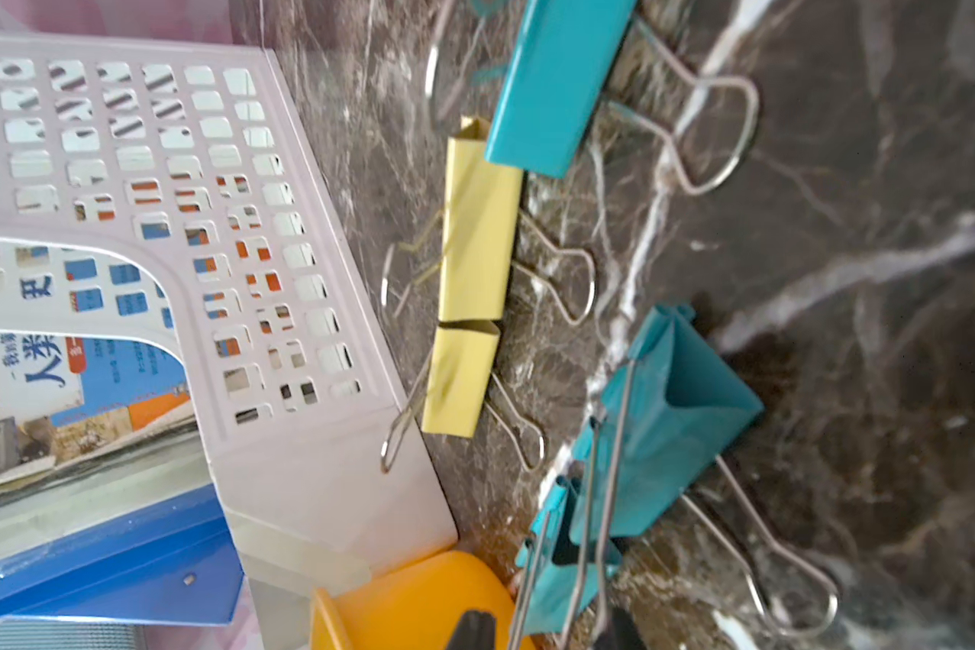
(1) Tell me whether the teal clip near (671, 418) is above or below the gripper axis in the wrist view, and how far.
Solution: up 3.6 centimeters
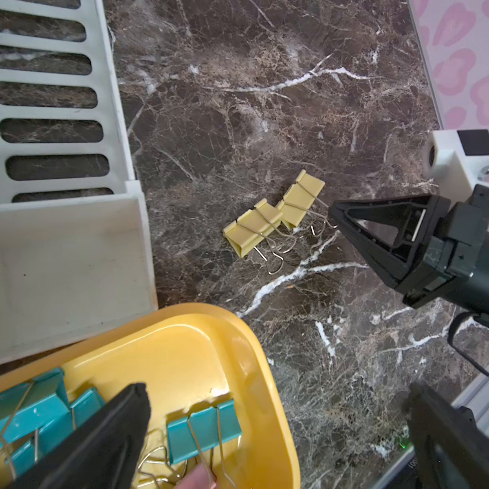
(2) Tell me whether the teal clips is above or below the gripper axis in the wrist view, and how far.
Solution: down 11.9 centimeters
